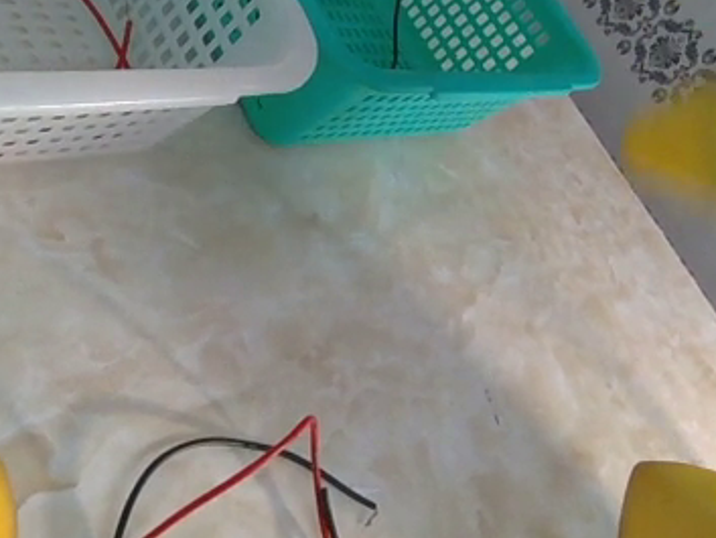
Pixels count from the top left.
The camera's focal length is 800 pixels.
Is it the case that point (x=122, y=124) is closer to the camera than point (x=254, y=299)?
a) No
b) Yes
b
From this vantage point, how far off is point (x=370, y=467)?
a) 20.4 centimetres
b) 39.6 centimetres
b
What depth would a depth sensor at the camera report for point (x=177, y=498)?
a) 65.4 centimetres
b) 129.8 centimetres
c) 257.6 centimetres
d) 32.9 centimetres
d
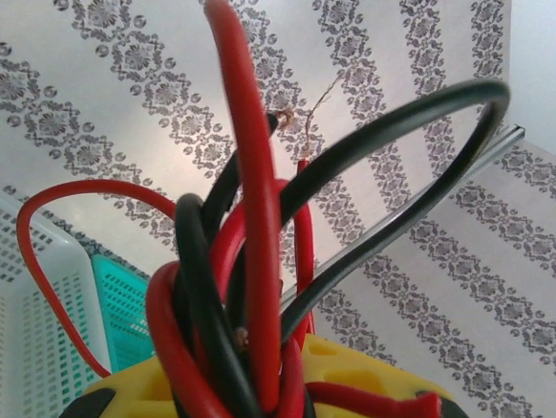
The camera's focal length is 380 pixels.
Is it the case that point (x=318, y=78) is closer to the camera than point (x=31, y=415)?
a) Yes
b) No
b
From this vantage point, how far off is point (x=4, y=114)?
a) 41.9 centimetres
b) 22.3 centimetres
a
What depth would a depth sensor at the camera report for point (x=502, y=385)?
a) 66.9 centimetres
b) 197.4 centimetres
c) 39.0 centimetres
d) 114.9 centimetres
a
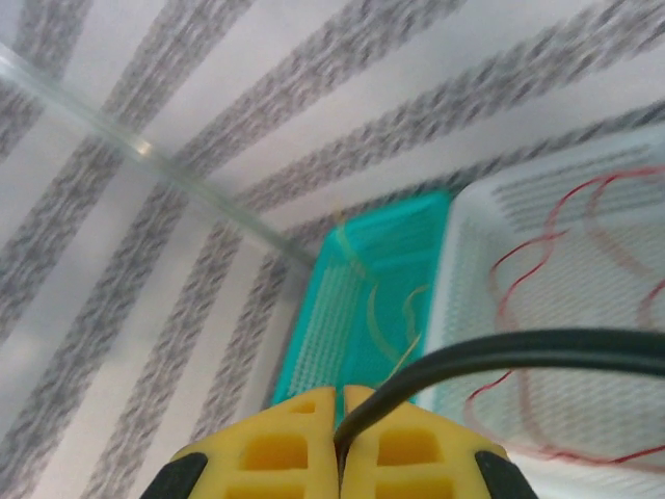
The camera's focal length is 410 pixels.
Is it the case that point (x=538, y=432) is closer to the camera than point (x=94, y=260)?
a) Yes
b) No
a
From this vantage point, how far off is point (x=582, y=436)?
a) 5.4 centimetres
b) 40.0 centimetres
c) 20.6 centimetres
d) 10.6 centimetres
b
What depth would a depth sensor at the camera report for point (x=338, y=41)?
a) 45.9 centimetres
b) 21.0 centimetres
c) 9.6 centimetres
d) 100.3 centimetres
a
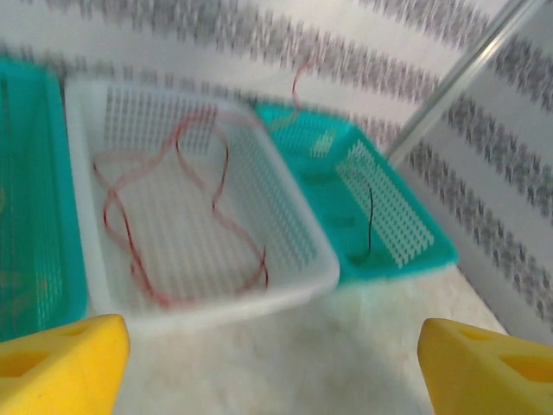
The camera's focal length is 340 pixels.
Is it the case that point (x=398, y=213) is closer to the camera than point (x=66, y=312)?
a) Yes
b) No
b
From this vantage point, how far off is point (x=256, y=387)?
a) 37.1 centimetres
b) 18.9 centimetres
a
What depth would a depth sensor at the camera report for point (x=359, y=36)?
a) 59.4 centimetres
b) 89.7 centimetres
a
